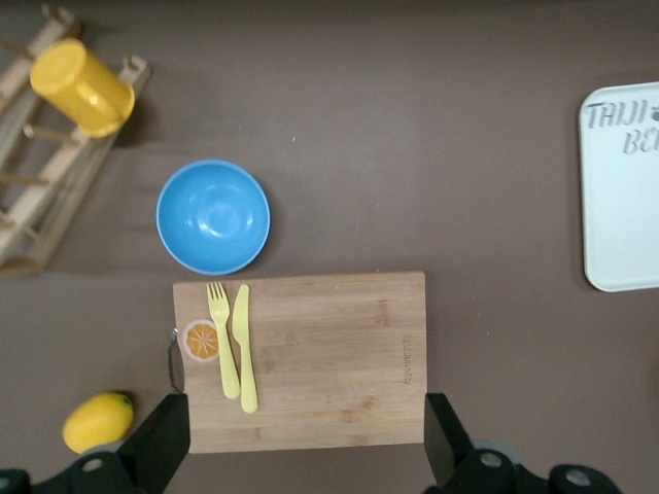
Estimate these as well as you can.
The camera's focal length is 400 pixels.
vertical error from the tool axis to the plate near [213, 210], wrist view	up 3.3 inches
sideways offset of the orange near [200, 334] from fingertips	left 6.5 inches
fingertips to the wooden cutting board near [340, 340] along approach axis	14.1 inches
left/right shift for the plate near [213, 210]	left 5.6 inches
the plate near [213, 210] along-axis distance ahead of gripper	13.9 inches
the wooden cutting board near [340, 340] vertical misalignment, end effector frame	down 3.4 inches
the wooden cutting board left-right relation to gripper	right
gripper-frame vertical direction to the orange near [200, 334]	down
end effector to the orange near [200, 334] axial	13.8 inches
